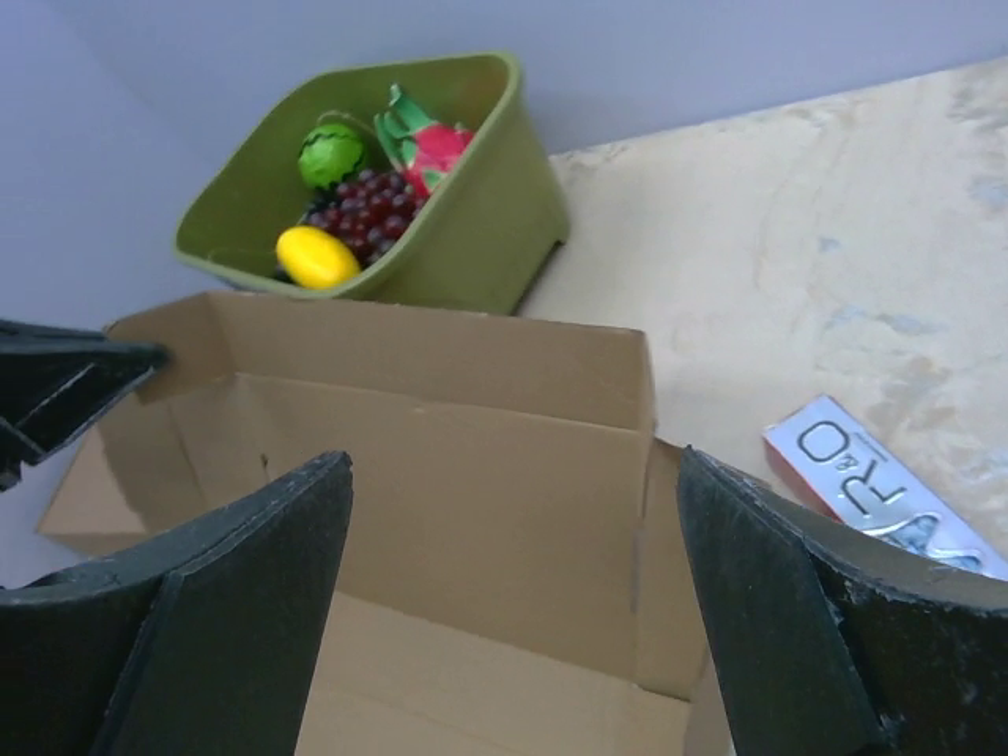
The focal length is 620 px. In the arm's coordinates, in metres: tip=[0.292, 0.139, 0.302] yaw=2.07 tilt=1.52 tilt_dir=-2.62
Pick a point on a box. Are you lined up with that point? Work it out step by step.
Box: at (515, 615)
Where the gripper would land, going straight down: (743, 681)
Offset right in the picture ≈ -0.128 m
Offset up in the picture ≈ 0.046 m
Picture right, in the arm's axes = (cos(yaw), sin(yaw)) = (cos(2.07), sin(2.07)) = (-0.479, 0.878)
Picture up, in the arm's axes = (-sin(yaw), cos(yaw)) = (-0.878, -0.479)
Move = offset right × picture right + offset up × picture up = -0.128 × (-0.479, 0.878) + 0.046 × (-0.878, -0.479) = (0.021, -0.134) m
Target = tip + move = (0.292, 0.139) + (0.021, -0.134) = (0.313, 0.005) m
Length of the move = √(0.021² + (-0.134)²) = 0.136 m
Lined up (within 0.02 m)? 0.136 ≥ 0.02, so no
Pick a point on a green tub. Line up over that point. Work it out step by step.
Green tub: at (492, 224)
Where the gripper would land, going straight down: (743, 681)
Offset right in the picture ≈ -0.108 m
Offset up in the picture ≈ 0.335 m
Picture right, in the arm's axes = (cos(yaw), sin(yaw)) = (cos(2.07), sin(2.07)) = (-0.479, 0.878)
Picture up, in the arm's axes = (-sin(yaw), cos(yaw)) = (-0.878, -0.479)
Move = offset right × picture right + offset up × picture up = -0.108 × (-0.479, 0.878) + 0.335 × (-0.878, -0.479) = (-0.242, -0.255) m
Target = tip + move = (0.292, 0.139) + (-0.242, -0.255) = (0.050, -0.116) m
Length of the move = √((-0.242)² + (-0.255)²) = 0.352 m
Lined up before moving (within 0.02 m)? 0.352 ≥ 0.02, so no
